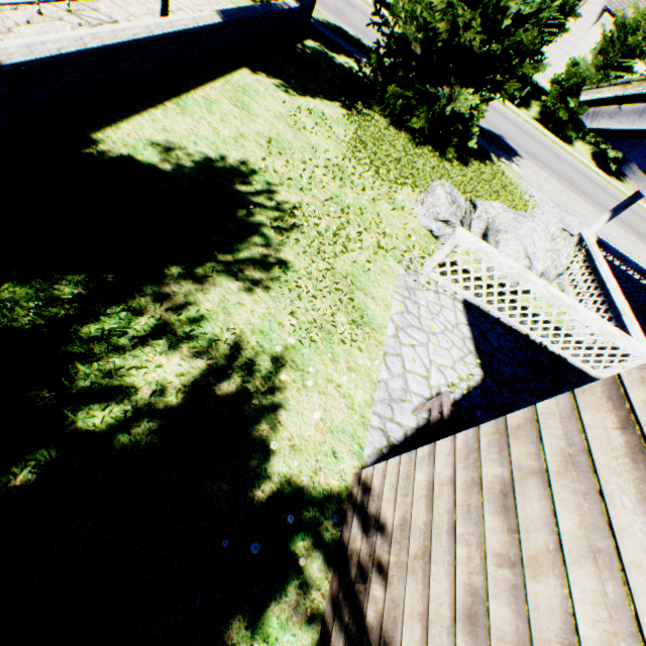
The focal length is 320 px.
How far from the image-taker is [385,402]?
4.47 metres

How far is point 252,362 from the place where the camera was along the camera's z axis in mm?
3873

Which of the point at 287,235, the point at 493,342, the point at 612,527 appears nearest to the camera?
the point at 612,527

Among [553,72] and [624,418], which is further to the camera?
[553,72]

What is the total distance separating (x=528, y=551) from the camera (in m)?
1.62

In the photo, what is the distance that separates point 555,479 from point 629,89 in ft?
6.85

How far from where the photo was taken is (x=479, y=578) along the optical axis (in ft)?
5.83

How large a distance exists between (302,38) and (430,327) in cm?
1220

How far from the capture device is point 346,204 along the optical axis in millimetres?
6852

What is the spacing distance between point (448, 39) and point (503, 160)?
6.60 meters

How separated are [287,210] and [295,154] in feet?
6.59

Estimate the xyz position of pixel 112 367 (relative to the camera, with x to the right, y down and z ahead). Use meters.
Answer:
(-2.11, 0.45, 3.24)

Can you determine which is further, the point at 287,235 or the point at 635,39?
the point at 635,39

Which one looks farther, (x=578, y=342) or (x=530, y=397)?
(x=578, y=342)

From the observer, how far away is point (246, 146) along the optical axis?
21.0 ft

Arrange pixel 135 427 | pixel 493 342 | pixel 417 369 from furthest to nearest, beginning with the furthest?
pixel 493 342, pixel 417 369, pixel 135 427

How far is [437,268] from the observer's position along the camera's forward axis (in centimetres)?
656

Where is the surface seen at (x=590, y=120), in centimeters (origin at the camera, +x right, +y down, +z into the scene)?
(168, -127, 202)

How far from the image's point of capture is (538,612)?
146 cm

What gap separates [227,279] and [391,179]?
18.9ft

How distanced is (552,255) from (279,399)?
6910mm

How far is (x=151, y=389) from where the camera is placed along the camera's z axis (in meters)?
3.29

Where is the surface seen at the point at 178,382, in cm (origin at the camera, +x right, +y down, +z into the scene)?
(-154, 63, 344)
